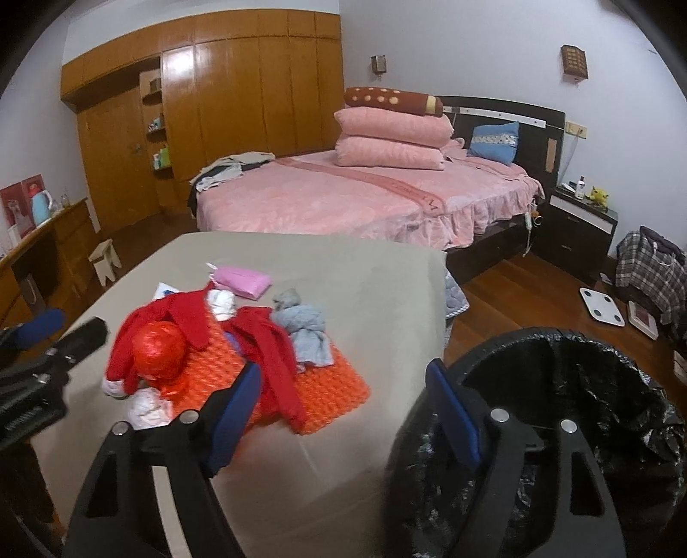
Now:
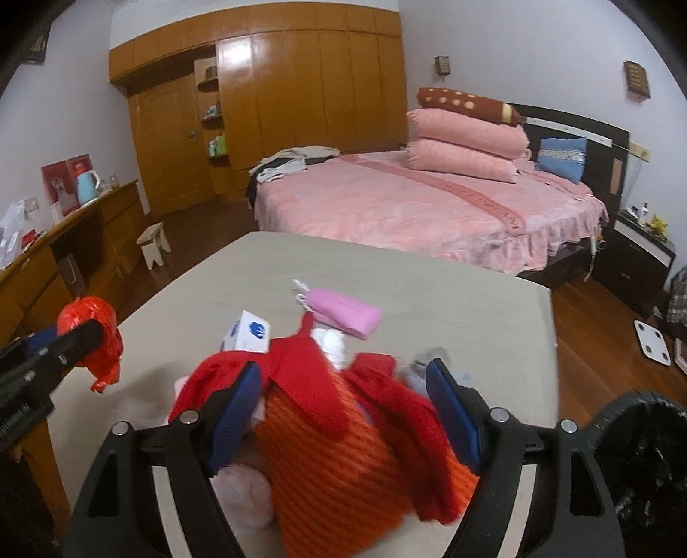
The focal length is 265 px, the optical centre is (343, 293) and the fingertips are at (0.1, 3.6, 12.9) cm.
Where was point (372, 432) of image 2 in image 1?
[229, 346]
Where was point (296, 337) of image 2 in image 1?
[191, 292]
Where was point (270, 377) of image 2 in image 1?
[166, 312]
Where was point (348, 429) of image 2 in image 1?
[210, 342]
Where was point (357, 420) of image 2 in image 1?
[217, 337]
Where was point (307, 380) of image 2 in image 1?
[187, 312]
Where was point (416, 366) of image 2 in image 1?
[275, 304]
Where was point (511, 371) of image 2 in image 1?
[383, 313]
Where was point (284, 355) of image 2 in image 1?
[175, 298]
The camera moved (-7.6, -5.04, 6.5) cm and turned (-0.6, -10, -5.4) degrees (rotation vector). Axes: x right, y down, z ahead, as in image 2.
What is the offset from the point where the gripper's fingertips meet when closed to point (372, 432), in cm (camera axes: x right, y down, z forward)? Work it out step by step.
Match in image 1: (229, 346)
Lens distortion: too large to triangulate
Depth ≈ 14.0 cm
Right of the camera ≈ 1.7 cm
Down from the camera ≈ 8.2 cm
Offset = (right, down, depth) − fingertips = (1.7, 8.2, 14.0) − (0.1, 3.6, 12.9) = (1.6, 4.6, 1.1) cm
Would the fingertips close on that exact spot? no
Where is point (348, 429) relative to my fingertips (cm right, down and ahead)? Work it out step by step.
Match in image 1: (210, 342)
Lens distortion: too large to triangulate
Depth ≈ 13.8 cm
Right of the camera ≈ 0.2 cm
Down from the camera ≈ 7.8 cm
Offset = (right, down, depth) − fingertips = (0.2, 7.8, 13.8) − (0.1, 3.6, 12.9) = (0.1, 4.2, 0.9) cm
Would the fingertips close on that exact spot? no
